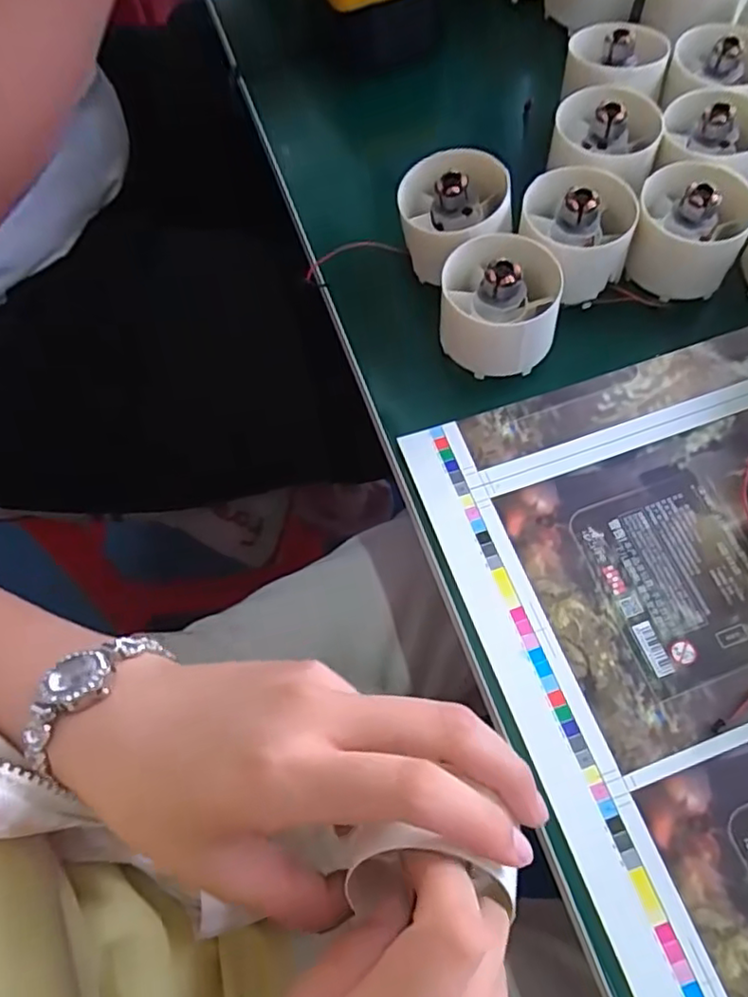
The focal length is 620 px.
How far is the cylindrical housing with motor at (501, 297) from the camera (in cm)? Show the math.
Opposite edges: (500, 233), (500, 378)
Actual span ≈ 6.5 cm
Apparent span = 378 − 233 = 145 px
Depth = focal length × actual span / apparent span = 620 × 6.5 / 145 = 27.8 cm
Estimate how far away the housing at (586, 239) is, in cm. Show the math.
Opposite edges: (576, 166), (576, 306)
Actual span ≈ 6.6 cm
Apparent span = 306 − 166 = 140 px
Depth = focal length × actual span / apparent span = 620 × 6.6 / 140 = 29.2 cm
